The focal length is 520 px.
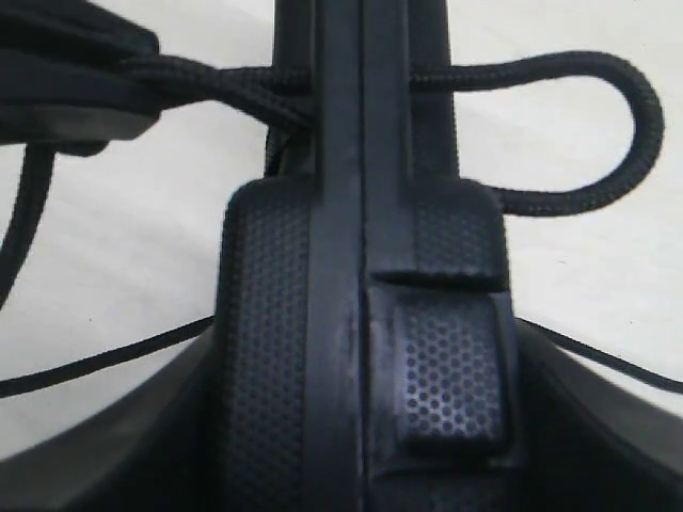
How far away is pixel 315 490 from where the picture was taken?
0.259 ft

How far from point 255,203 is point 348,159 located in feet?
0.062

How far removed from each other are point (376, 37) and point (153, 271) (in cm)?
22.8

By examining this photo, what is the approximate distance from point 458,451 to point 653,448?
0.091ft

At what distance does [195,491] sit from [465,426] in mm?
45

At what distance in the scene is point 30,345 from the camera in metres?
0.280

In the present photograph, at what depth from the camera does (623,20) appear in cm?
36.9

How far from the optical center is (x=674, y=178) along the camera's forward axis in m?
0.336

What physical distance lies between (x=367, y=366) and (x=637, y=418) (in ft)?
0.126

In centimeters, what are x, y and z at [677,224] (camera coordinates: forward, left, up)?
(32.7, -20.7, 0.3)

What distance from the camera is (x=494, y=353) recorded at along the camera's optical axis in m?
0.088

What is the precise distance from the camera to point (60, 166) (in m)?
0.310

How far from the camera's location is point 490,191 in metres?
0.099

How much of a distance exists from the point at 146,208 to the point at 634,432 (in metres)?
0.284

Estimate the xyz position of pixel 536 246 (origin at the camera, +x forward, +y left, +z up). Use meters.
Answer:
(0.316, -0.117, -0.011)

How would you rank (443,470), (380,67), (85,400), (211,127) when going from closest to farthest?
(443,470), (380,67), (85,400), (211,127)

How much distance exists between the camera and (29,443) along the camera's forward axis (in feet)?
0.879

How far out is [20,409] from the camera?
10.66 inches

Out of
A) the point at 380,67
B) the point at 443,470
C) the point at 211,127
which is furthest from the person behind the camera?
the point at 211,127

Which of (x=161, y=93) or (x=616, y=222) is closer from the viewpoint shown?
(x=161, y=93)

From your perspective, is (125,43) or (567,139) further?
(567,139)

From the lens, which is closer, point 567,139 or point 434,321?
point 434,321

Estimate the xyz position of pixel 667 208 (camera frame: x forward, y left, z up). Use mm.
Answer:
(330, -203, 13)
